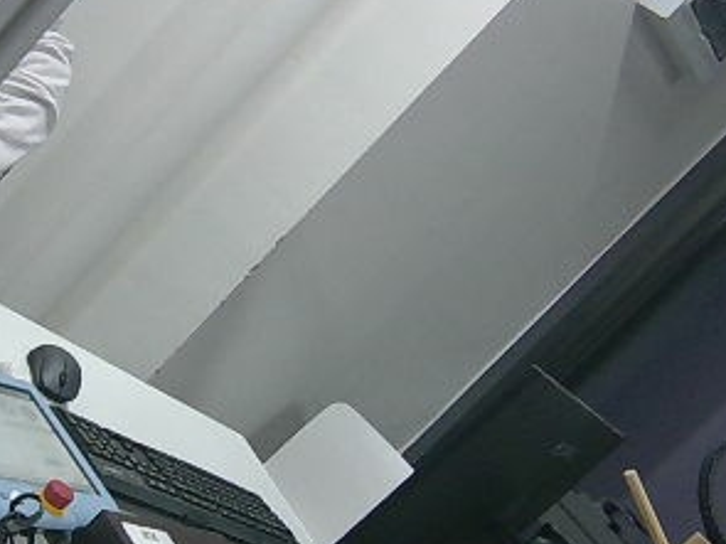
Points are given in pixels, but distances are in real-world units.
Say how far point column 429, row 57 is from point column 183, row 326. Straight line: 0.79 metres.
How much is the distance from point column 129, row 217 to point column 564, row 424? I'd say 1.75 metres.
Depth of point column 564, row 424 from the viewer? It's 1.17 metres away.
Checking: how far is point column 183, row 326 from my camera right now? Close to 2.53 metres.
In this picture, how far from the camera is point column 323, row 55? Estimated at 2.63 metres.
